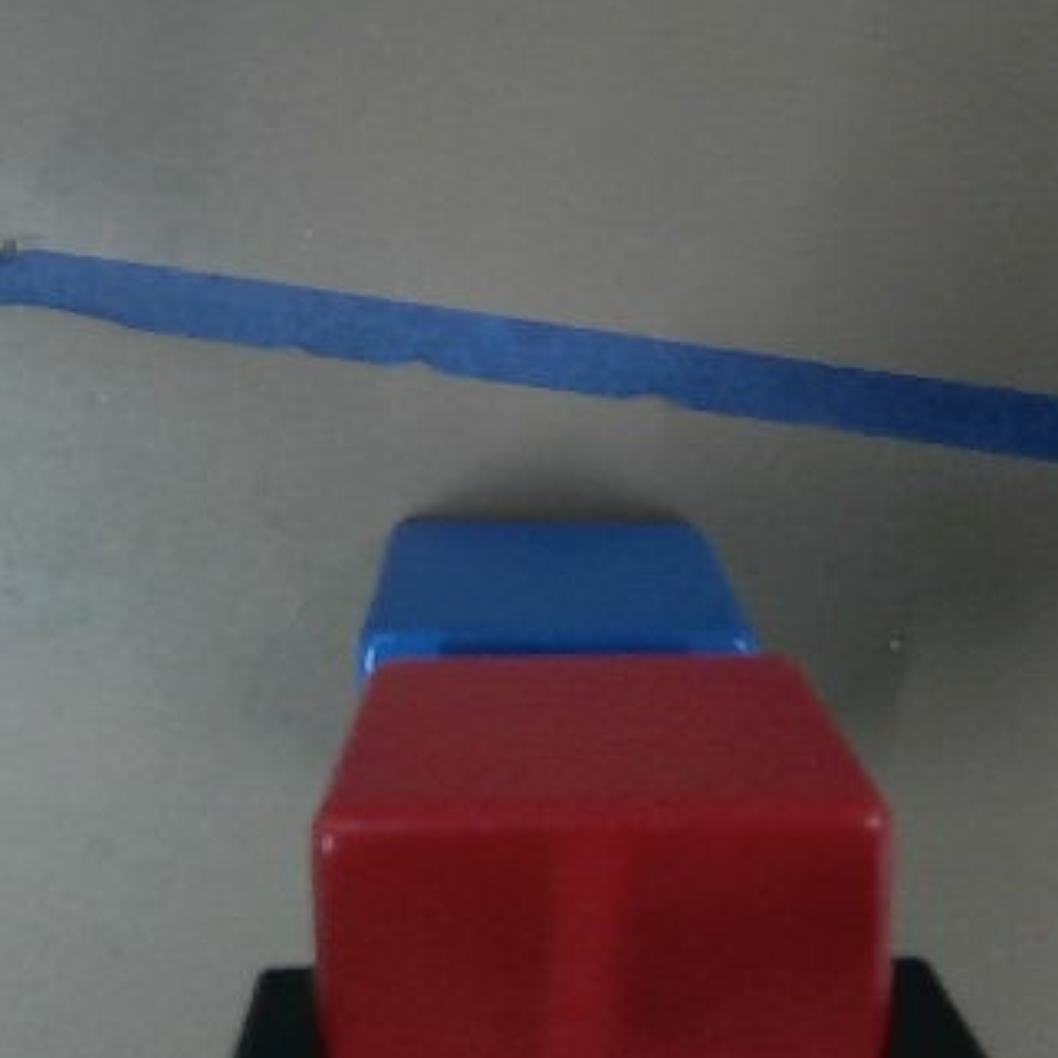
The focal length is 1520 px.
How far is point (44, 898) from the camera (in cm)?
25.0
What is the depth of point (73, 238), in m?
0.22
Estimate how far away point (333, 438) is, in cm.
23.0
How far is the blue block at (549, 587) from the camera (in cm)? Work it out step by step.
Physical size ≈ 4.9 cm
Edges: (374, 599), (728, 575)
Size in the image = √((728 − 374)² + (599 − 575)²) = 355 px
Depth = focal length × physical size ÷ size in the image = 1520 × 4.9 ÷ 355 = 21.0 cm
